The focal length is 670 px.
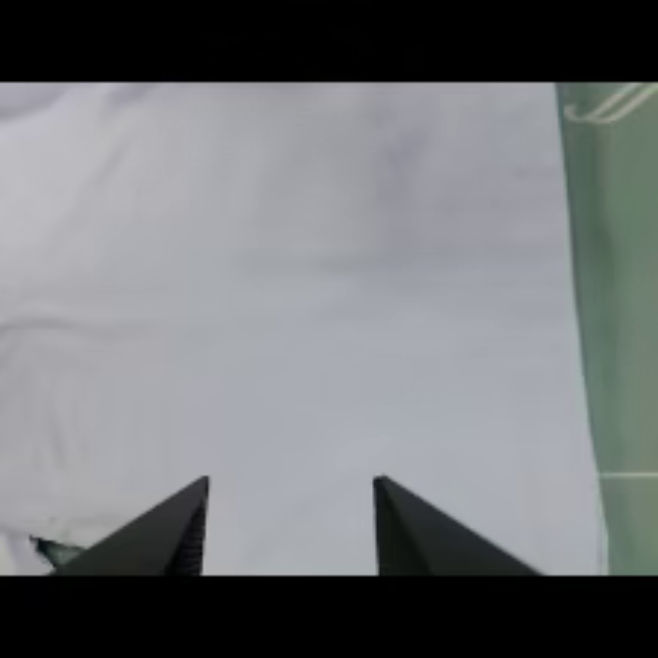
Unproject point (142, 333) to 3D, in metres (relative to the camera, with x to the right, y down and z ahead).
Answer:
(-0.079, -0.018, 0.370)

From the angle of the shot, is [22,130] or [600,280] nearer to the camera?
[600,280]

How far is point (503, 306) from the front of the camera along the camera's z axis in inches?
9.23

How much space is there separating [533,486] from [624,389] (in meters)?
0.049

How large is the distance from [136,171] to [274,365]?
0.123 metres

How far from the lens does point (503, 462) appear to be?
248 millimetres

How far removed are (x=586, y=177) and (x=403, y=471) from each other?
0.430 feet

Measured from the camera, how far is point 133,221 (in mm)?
353

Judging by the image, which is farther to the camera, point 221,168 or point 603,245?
point 221,168

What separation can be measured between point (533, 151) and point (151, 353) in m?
0.223

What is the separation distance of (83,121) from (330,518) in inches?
9.55

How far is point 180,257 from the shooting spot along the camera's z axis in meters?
0.336

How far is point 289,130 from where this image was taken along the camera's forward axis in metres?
0.277

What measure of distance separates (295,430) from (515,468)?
0.105m

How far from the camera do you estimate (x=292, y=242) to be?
0.952ft

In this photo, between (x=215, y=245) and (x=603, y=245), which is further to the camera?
(x=215, y=245)

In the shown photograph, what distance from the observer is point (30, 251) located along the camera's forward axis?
420mm

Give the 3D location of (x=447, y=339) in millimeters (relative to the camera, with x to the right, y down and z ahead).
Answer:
(60, -10, 251)

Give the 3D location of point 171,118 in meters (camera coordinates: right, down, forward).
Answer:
(-0.054, -0.116, 0.317)

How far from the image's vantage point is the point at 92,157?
36.1 centimetres

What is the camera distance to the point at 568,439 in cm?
23.1
